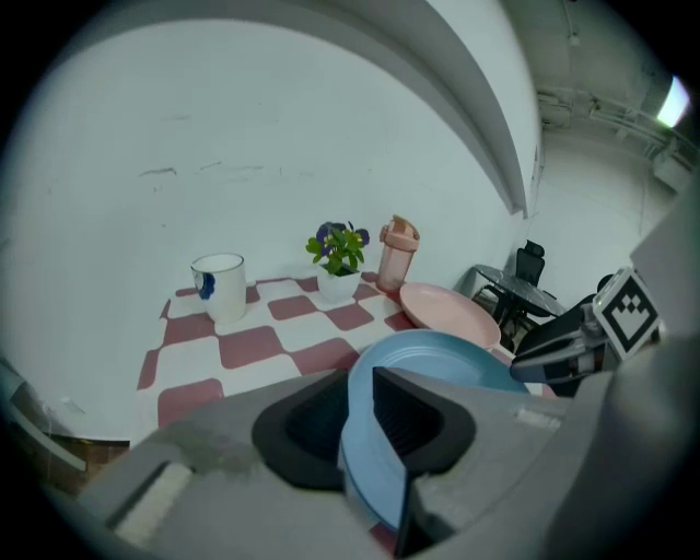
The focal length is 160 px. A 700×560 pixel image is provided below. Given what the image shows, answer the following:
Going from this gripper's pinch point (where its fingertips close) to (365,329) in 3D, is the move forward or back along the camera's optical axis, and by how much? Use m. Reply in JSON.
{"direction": "forward", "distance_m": 0.169}

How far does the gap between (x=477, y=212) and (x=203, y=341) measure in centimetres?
125.7

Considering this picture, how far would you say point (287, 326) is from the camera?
0.811 feet

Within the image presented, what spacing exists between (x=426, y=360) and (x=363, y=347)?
0.095m

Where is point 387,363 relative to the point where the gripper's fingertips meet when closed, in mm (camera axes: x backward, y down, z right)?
(-94, 54, 39)

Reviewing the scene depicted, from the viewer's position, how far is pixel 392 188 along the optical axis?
435 mm

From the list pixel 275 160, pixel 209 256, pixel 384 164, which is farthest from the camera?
pixel 384 164

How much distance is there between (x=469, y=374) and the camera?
0.638 ft

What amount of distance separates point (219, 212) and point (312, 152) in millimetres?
223

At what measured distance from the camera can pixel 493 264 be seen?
4.962ft

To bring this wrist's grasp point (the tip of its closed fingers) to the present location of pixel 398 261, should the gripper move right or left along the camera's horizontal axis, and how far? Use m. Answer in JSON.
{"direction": "right", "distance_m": 0.101}

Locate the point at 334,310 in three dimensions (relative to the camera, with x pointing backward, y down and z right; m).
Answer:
(-0.312, 0.052, -0.036)

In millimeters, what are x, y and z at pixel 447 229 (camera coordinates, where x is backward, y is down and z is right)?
(-692, -255, 447)

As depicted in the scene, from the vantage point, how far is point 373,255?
0.509 meters

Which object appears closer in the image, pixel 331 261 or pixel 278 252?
pixel 331 261

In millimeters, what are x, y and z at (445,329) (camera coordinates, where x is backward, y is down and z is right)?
(-311, 97, 194)

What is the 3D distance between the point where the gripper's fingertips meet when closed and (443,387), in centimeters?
5.6

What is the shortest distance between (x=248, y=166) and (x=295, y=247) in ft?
0.642

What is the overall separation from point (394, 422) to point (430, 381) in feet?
0.105

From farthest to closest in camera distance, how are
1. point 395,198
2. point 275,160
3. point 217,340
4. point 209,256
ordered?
point 395,198 → point 275,160 → point 209,256 → point 217,340

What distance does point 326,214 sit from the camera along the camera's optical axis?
371mm

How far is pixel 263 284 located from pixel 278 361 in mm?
202

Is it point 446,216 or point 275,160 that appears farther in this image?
point 446,216

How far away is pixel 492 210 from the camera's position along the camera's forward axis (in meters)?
0.954

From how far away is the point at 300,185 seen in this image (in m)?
0.310

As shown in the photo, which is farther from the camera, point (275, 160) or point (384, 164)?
point (384, 164)

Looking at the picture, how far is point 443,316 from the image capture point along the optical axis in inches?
14.34
